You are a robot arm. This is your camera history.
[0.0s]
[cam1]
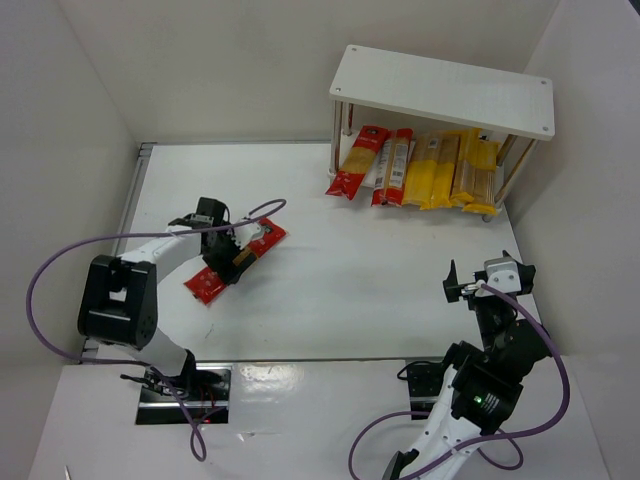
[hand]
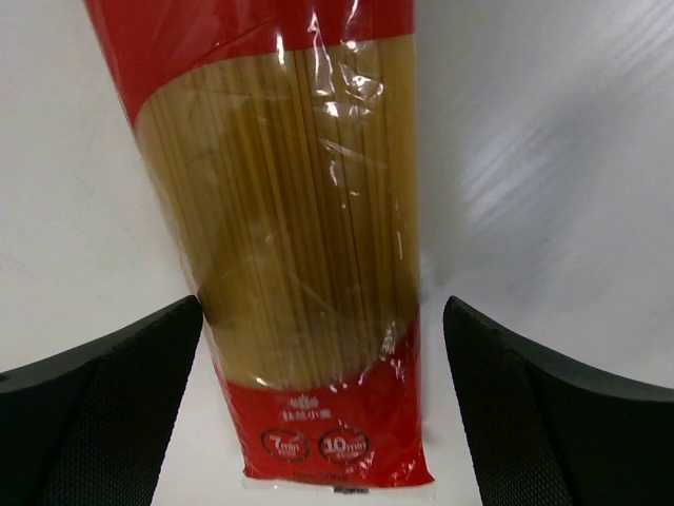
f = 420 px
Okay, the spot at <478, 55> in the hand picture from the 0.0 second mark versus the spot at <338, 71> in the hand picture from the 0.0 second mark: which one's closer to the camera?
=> That's the spot at <338, 71> in the hand picture from the 0.0 second mark.
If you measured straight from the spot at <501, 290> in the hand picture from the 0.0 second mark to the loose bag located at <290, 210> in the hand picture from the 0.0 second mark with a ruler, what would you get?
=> That's roughly 9.1 centimetres.
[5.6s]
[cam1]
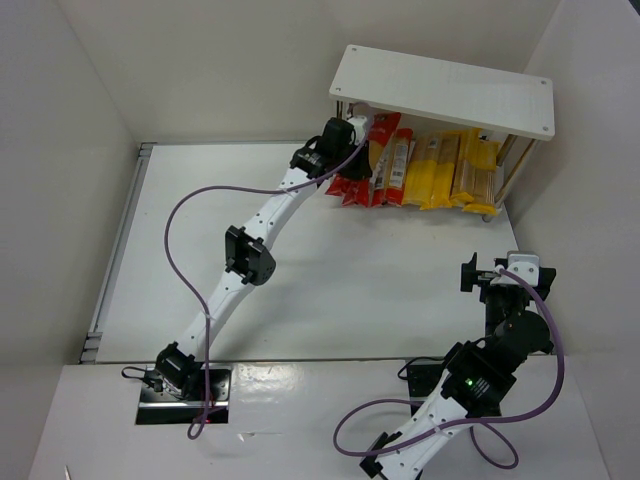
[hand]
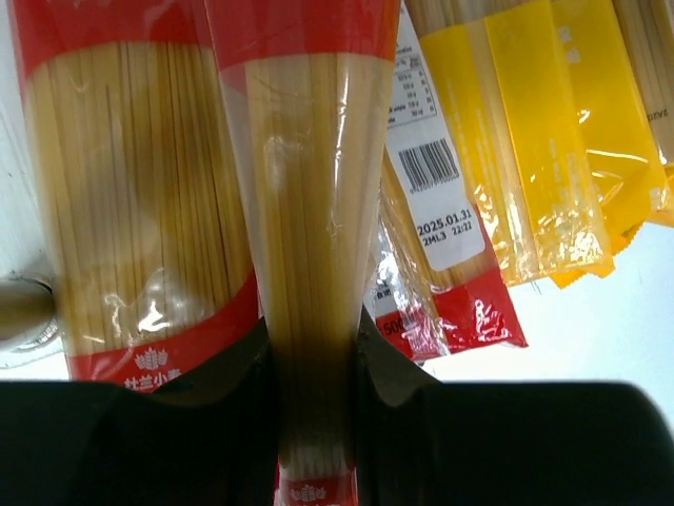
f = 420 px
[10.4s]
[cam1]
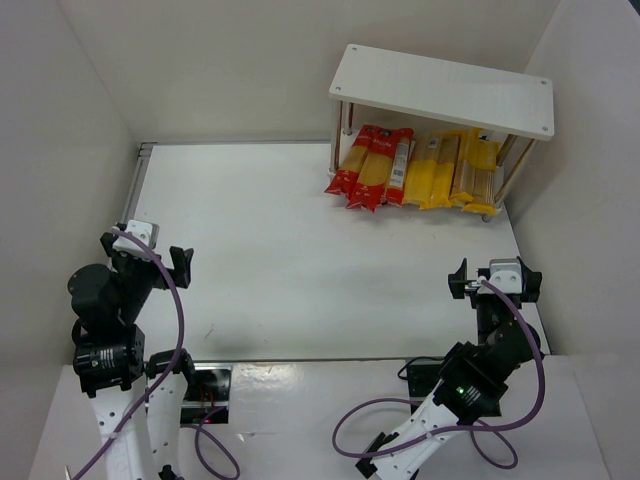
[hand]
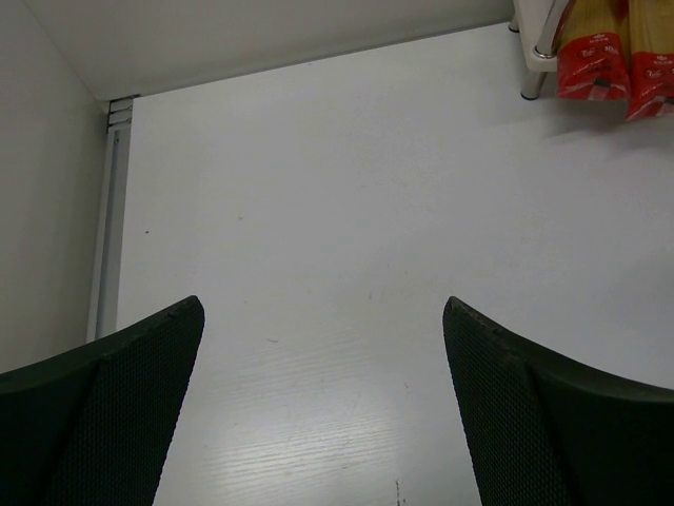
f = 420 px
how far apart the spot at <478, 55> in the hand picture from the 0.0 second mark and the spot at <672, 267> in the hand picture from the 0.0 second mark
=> I'd say 10.5 centimetres.
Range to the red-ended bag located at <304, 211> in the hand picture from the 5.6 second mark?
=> Roughly 9.5 centimetres from the viewpoint.
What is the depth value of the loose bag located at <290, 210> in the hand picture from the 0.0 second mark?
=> Approximately 11.4 centimetres.
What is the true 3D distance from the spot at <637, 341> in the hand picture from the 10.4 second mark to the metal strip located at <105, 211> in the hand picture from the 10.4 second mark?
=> ~66.2 centimetres
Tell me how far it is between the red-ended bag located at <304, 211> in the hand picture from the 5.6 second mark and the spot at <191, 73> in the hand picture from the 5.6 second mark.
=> Just about 10.7 centimetres.
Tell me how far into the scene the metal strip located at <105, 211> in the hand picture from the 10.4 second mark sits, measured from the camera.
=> It's 57.3 centimetres away.
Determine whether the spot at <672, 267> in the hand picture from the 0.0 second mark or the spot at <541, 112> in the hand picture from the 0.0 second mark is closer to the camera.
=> The spot at <541, 112> in the hand picture from the 0.0 second mark is nearer.
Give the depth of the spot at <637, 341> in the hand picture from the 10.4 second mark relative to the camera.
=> Roughly 41.2 centimetres from the viewpoint.
